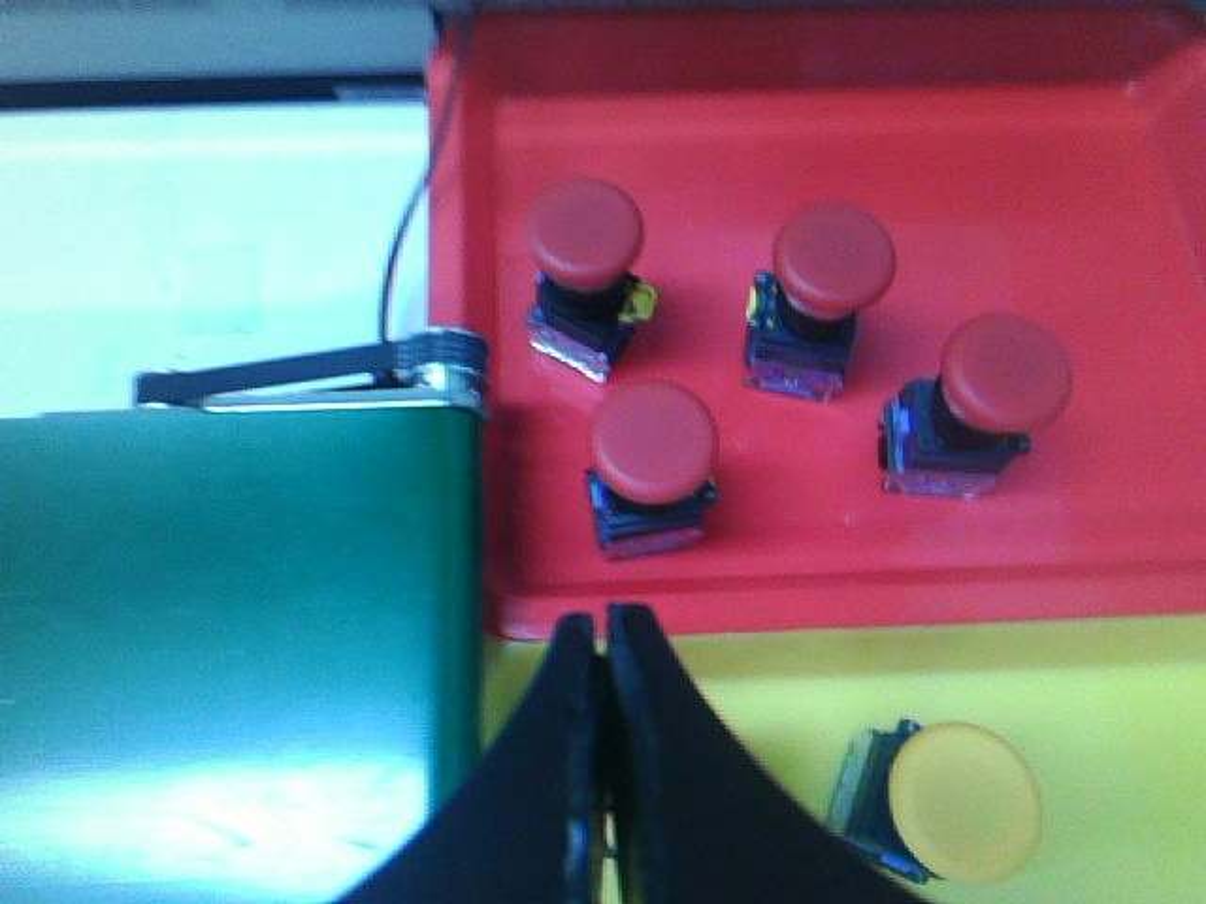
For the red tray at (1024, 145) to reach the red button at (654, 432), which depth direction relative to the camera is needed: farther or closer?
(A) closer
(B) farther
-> A
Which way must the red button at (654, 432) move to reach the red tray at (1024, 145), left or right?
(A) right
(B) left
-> A
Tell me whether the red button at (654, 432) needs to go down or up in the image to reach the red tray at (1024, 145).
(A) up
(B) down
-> A
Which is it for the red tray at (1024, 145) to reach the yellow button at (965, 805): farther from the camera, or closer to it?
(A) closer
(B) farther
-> A
